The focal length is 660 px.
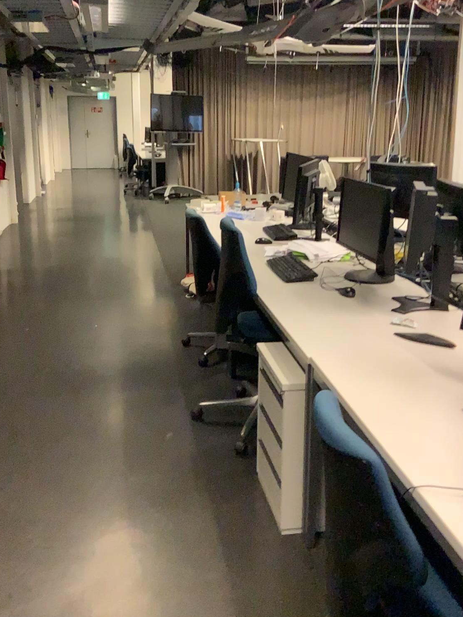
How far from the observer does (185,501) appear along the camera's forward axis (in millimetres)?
2738

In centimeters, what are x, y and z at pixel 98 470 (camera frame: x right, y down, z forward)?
(-59, 71, 294)

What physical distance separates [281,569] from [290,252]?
2.00 metres

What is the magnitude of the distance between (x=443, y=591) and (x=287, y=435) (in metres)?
1.02

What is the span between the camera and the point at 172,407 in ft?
11.7

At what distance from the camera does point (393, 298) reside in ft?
9.72

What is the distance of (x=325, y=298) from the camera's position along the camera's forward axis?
2966mm

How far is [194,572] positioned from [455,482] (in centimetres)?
114

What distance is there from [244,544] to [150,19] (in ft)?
9.55

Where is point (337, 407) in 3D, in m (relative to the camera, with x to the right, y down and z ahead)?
(0.27, 0.25, 1.71)

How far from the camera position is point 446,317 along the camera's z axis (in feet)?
8.86

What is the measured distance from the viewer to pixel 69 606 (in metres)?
2.15

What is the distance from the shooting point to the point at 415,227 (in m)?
2.93

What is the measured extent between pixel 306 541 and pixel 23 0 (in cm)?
283

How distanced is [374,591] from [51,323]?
148 inches

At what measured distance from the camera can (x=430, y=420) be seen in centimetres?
184

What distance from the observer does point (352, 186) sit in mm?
3264

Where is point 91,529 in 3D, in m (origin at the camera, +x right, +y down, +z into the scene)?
(-0.53, 0.83, 2.54)
